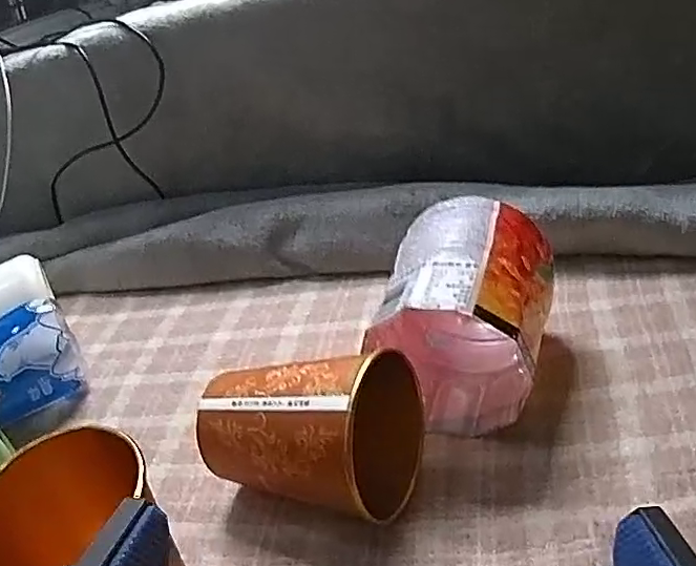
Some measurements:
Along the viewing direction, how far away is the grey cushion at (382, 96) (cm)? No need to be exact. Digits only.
43
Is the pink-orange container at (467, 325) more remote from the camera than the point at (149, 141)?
Nope.
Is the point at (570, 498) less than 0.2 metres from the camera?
Nope.
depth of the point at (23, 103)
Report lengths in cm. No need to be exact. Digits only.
47
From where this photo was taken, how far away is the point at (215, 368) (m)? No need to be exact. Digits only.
0.39
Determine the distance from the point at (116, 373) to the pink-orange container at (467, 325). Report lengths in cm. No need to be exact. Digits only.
25
